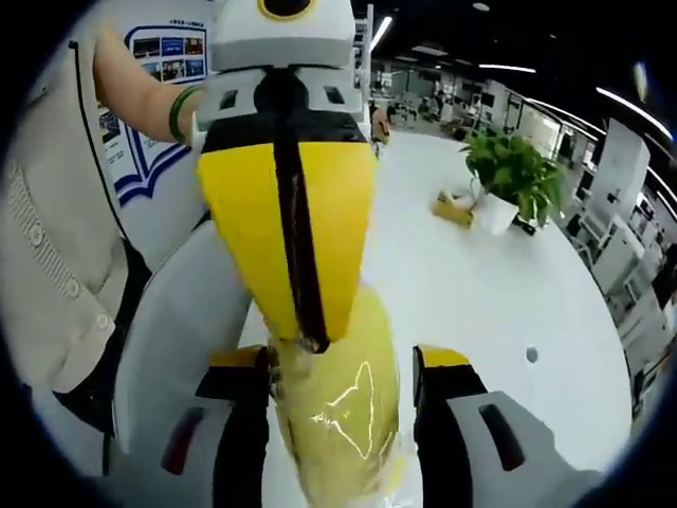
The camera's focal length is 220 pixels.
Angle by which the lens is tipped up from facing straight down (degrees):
46°
